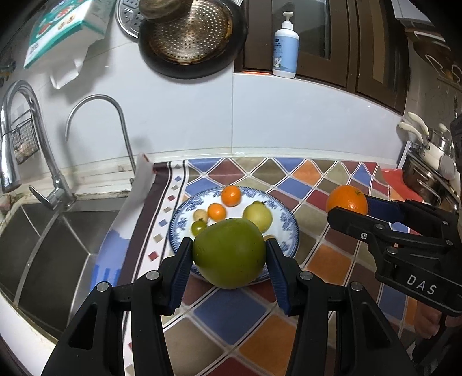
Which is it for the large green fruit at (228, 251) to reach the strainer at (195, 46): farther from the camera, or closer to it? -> farther
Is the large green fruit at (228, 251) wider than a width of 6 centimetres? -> nope
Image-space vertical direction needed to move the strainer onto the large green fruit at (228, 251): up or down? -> down
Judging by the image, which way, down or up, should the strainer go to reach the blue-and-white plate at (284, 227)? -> down
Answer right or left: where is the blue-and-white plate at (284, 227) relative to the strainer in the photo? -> right
